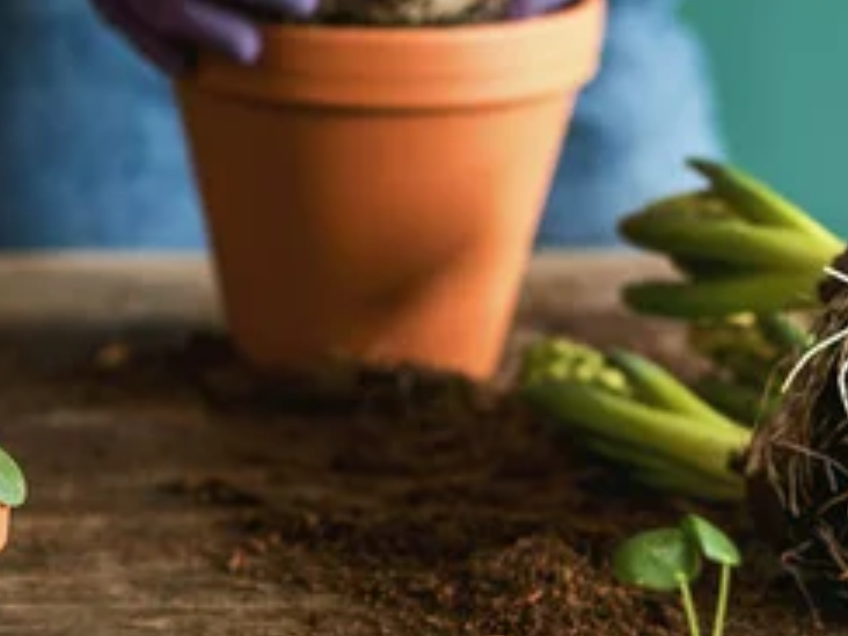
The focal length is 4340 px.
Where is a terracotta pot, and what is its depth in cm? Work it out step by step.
Location: (384, 182)
Edge pixels: (220, 300), (602, 22)
Span in the image = √((602 − 220)² + (300 − 22)²) = 472 px
Physical span ≈ 18.0 cm
Distance from the camera = focal length × physical span ÷ span in the image = 4340 × 18.0 ÷ 472 = 165.5 cm
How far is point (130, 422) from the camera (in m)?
1.63
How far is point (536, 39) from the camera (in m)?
1.63
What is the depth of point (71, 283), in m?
1.81
